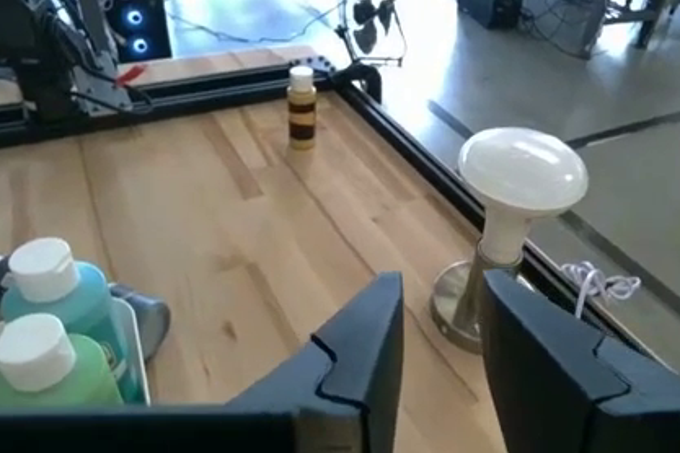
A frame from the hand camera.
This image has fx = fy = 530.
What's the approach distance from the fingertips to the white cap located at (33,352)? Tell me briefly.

9 cm along the approach axis.

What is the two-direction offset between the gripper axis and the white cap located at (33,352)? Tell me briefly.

You'd go 17 cm left and 8 cm down.

